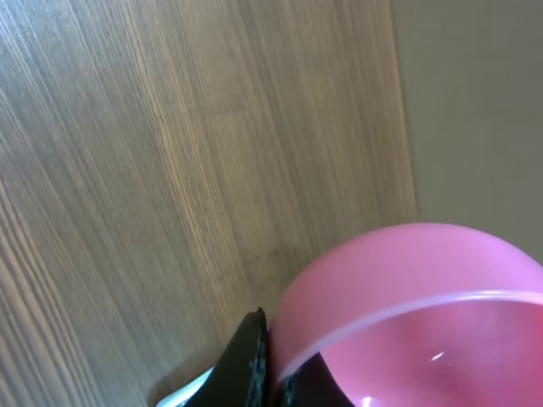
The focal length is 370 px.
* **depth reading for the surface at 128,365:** 338mm
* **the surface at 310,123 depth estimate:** 443mm
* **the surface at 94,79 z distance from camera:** 299mm
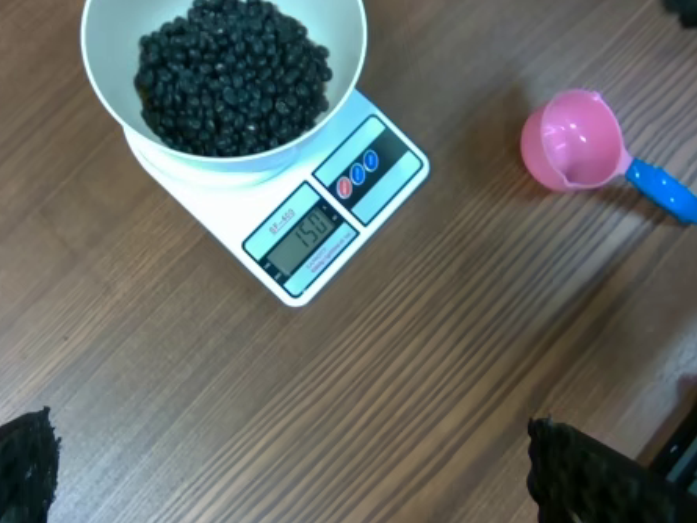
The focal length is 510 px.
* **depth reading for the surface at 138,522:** 331mm
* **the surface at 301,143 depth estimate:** 296mm
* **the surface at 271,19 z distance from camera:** 350mm
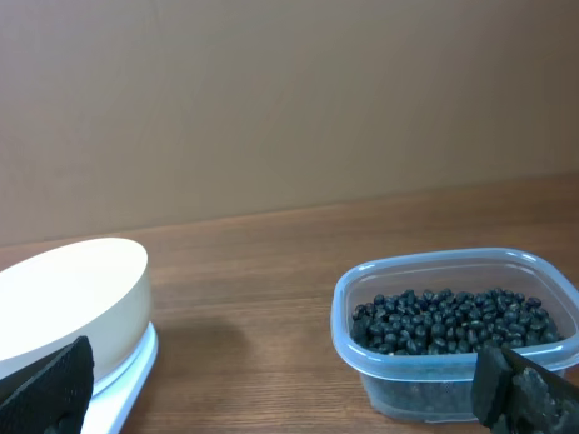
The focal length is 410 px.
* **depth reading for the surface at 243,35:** 539mm
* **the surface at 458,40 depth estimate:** 518mm
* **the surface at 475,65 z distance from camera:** 530mm
